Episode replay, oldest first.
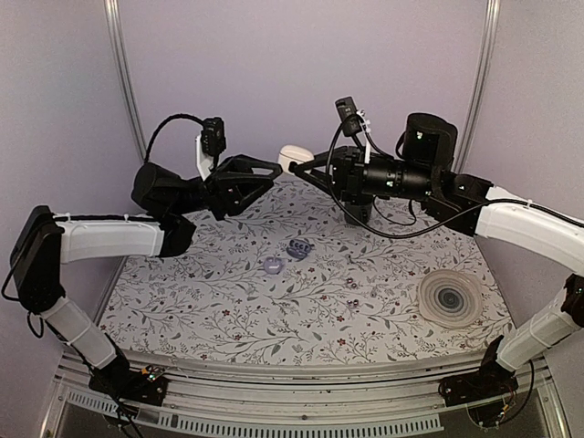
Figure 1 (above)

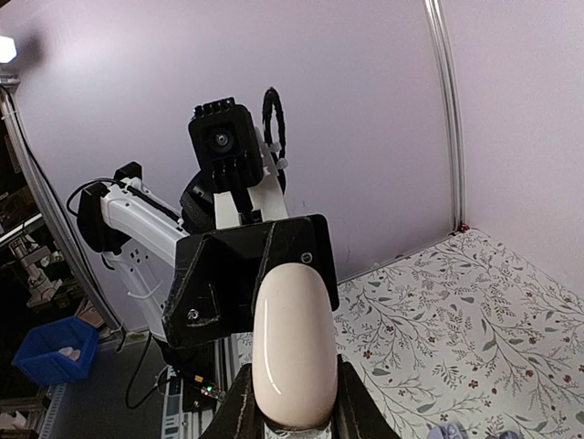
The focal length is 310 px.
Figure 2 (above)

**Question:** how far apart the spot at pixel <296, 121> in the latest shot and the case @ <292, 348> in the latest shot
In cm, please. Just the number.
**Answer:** 63.0

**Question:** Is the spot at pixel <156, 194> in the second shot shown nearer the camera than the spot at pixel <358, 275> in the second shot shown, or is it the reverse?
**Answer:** spot at pixel <156, 194> in the second shot shown

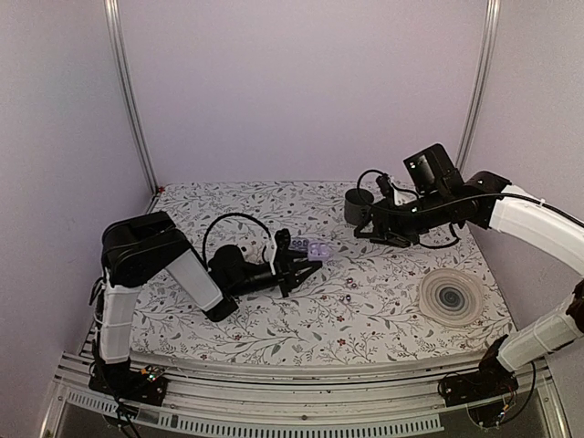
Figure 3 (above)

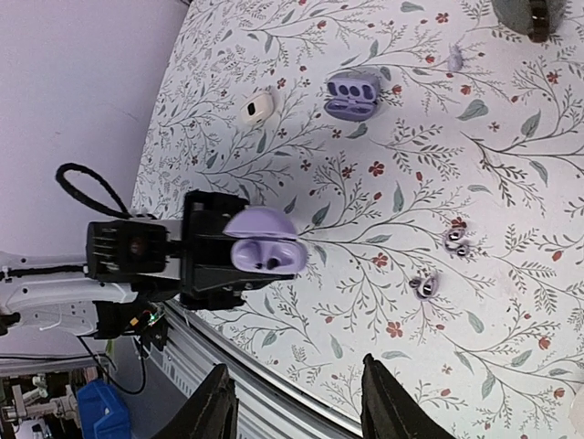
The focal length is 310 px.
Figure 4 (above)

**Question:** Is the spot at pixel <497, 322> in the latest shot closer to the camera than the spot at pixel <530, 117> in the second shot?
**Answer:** Yes

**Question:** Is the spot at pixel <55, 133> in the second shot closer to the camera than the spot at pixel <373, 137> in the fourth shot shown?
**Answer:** No

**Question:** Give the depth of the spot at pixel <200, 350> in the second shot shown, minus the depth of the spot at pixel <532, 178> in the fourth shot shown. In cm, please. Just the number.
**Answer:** 36.8

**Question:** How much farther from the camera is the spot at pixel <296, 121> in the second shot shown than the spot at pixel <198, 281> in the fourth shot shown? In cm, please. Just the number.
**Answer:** 42.7

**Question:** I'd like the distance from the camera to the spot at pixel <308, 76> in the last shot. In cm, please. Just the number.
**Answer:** 38.8

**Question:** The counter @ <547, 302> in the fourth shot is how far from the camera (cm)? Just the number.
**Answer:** 20.6

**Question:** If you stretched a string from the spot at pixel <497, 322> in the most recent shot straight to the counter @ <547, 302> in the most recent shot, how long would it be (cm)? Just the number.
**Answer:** 5.2

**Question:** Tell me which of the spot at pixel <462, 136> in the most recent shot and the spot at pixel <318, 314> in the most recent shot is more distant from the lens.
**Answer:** spot at pixel <318, 314> in the most recent shot

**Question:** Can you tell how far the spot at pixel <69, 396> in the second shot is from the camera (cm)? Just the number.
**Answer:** 55.5

